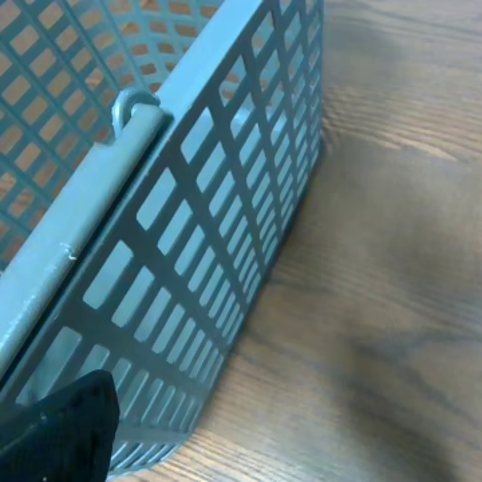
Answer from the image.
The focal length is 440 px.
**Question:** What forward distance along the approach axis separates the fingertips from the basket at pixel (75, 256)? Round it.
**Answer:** 3 cm

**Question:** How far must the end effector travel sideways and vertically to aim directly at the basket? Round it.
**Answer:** 6 cm left / 2 cm up

